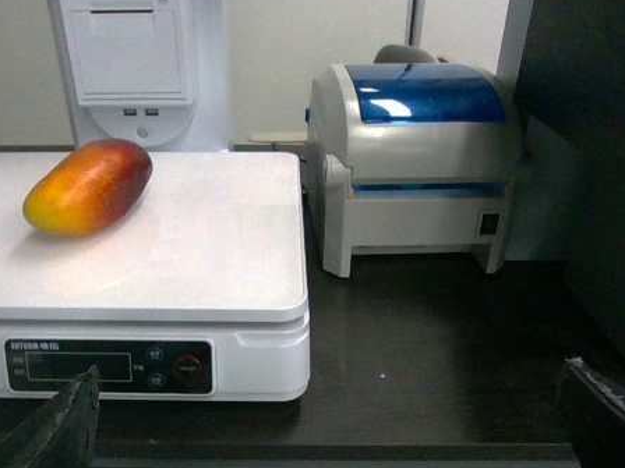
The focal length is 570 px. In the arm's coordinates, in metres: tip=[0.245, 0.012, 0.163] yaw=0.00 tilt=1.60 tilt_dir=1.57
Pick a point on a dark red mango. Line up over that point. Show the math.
Dark red mango: at (88, 187)
Where the gripper would land: below the picture
Offset right in the picture ≈ -0.144 m
Offset up in the picture ≈ 0.302 m
Picture right, in the arm's axes = (cos(yaw), sin(yaw)) = (cos(0.00), sin(0.00)) = (1.000, 0.000)
Picture up, in the arm's axes = (-sin(yaw), cos(yaw)) = (0.000, 1.000)
Move = offset right × picture right + offset up × picture up = -0.144 × (1.000, 0.000) + 0.302 × (0.000, 1.000) = (-0.144, 0.302) m
Target = tip + move = (0.245, 0.012) + (-0.144, 0.302) = (0.101, 0.314) m
Length of the move = √((-0.144)² + 0.302²) = 0.335 m
Lined up before moving (within 0.02 m)? 0.335 ≥ 0.02, so no
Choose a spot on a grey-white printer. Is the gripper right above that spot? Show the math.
Grey-white printer: at (413, 166)
Where the gripper would land: below the picture
Offset right in the picture ≈ 0.110 m
Offset up in the picture ≈ 0.394 m
Picture right, in the arm's axes = (cos(yaw), sin(yaw)) = (cos(0.00), sin(0.00)) = (1.000, 0.000)
Picture up, in the arm's axes = (-sin(yaw), cos(yaw)) = (0.000, 1.000)
Move = offset right × picture right + offset up × picture up = 0.110 × (1.000, 0.000) + 0.394 × (0.000, 1.000) = (0.110, 0.394) m
Target = tip + move = (0.245, 0.012) + (0.110, 0.394) = (0.355, 0.406) m
Length of the move = √(0.110² + 0.394²) = 0.409 m
Lined up (within 0.02 m)? 0.409 ≥ 0.02, so no
